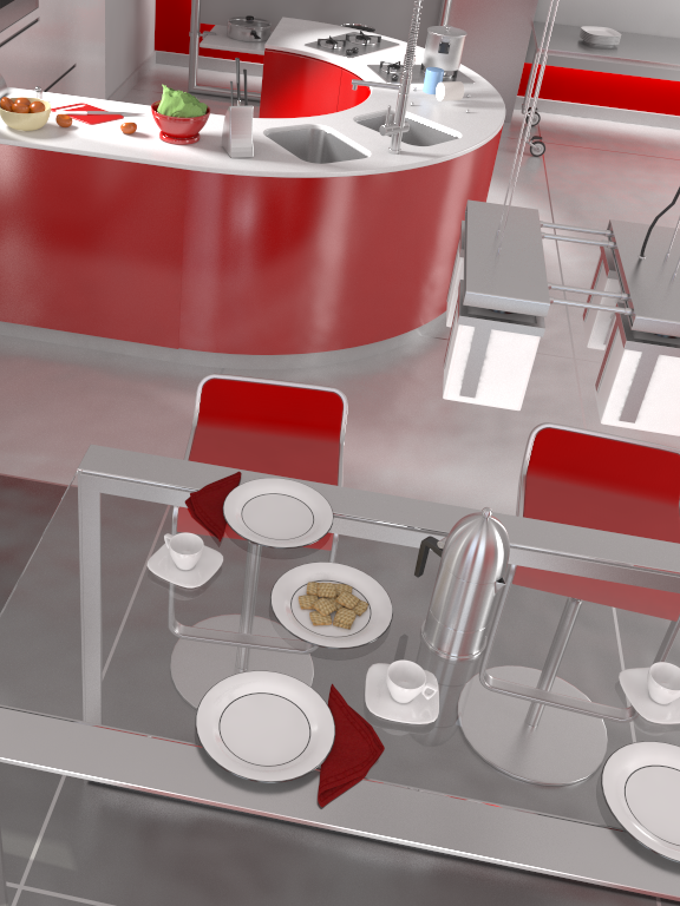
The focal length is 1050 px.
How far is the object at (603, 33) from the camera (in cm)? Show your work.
Edges: (580, 34), (620, 34)
Actual span ≈ 25.4 cm
Span in pixels = 620 − 580 = 40 px
Distance = focal length × actual span / span in pixels = 1050 × 25.4 / 40 = 666.8 cm
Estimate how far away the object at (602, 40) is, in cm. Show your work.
Edges: (579, 38), (620, 38)
Actual span ≈ 26.6 cm
Span in pixels = 620 − 579 = 41 px
Distance = focal length × actual span / span in pixels = 1050 × 26.6 / 41 = 681.2 cm
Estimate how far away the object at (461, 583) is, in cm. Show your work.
Edges: (491, 510), (441, 657)
Actual span ≈ 25.6 cm
Span in pixels = √((491 − 441)² + (657 − 510)²) = 155 px
Distance = focal length × actual span / span in pixels = 1050 × 25.6 / 155 = 173.4 cm
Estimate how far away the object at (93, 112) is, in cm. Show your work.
Edges: (54, 110), (123, 116)
Actual span ≈ 28.2 cm
Span in pixels = √((123 − 54)² + (116 − 110)²) = 69 px
Distance = focal length × actual span / span in pixels = 1050 × 28.2 / 69 = 429.1 cm
